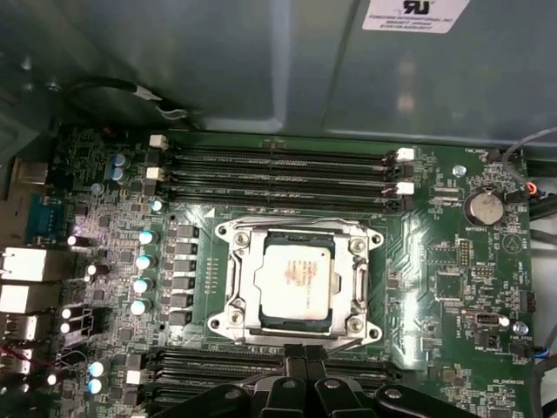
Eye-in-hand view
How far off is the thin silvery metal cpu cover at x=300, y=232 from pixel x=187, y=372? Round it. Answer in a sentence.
Measured point to point, pixel x=187, y=372 and the thin silvery metal cpu cover at x=300, y=232 are 10 centimetres apart.
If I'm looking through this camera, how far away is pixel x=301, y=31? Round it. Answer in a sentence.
Relative to the camera, pixel x=301, y=31 sits at a depth of 13 centimetres.
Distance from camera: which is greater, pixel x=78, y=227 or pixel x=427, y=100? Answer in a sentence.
From the camera's viewpoint, the farther of pixel x=78, y=227 and pixel x=427, y=100 is pixel x=78, y=227.
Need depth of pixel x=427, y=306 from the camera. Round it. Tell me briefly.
Pixel x=427, y=306 sits 21 centimetres from the camera.
